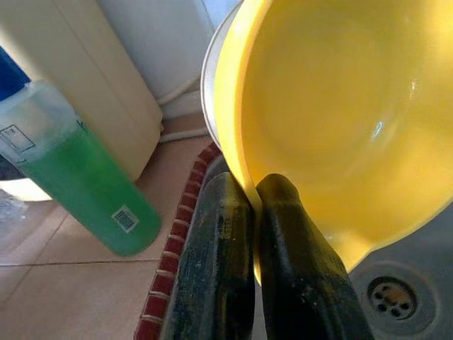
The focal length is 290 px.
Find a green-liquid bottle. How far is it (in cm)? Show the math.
Pixel: (78, 177)
Endpoints: (6, 93), (136, 253)
Span in pixels = √((136 − 6)² + (253 − 93)²) = 206 px
Physical span ≈ 17.2 cm
Distance from the camera = focal length × physical span ÷ span in pixels = 290 × 17.2 ÷ 206 = 24.2 cm
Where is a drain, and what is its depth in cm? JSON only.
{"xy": [389, 298], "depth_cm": 32.4}
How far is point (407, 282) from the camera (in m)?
0.327
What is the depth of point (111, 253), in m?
0.299
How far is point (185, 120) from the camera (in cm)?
44.8
